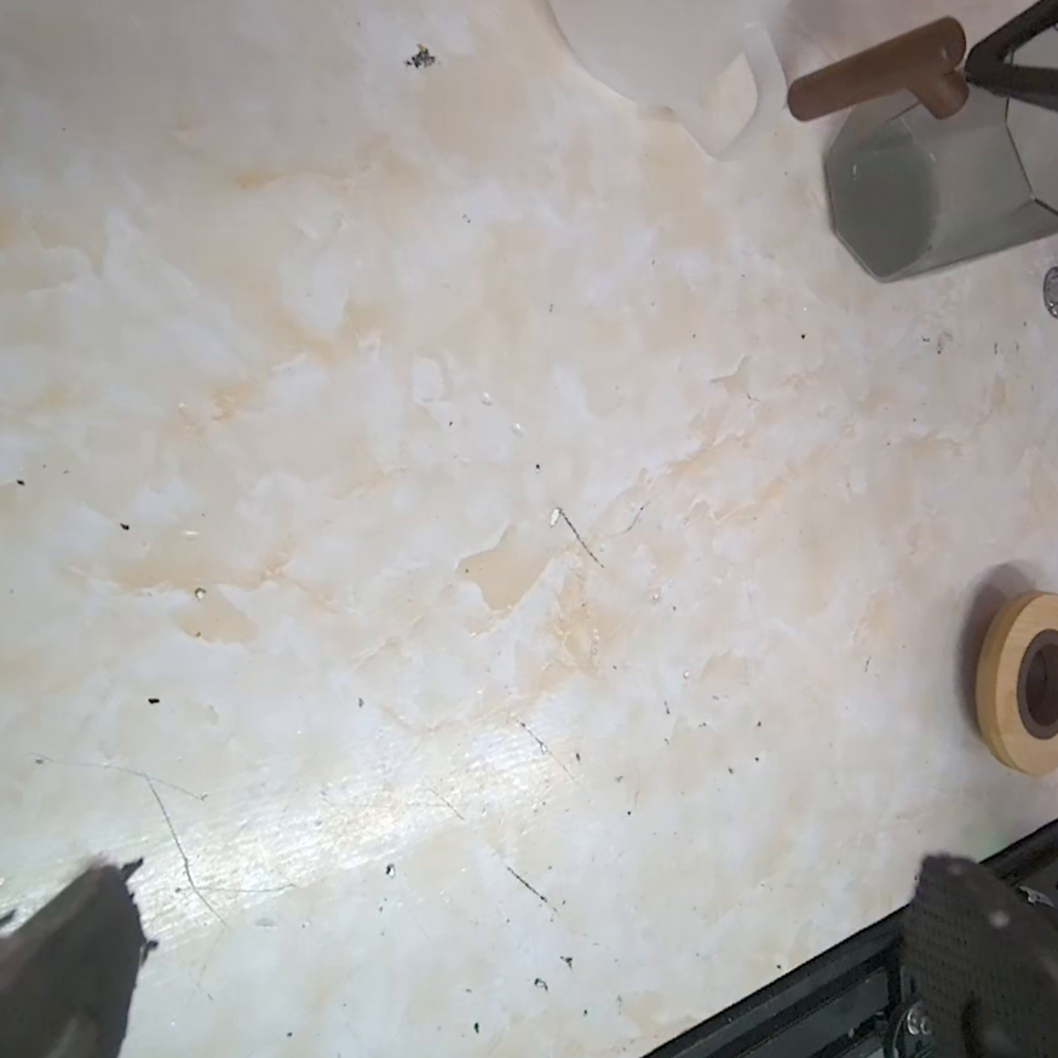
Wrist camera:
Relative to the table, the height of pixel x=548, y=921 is 0.0 cm.
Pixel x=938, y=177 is 5.6 cm above the table.
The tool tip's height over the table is 21.6 cm.
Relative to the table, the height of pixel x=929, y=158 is 5.4 cm.
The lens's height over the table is 29.9 cm.
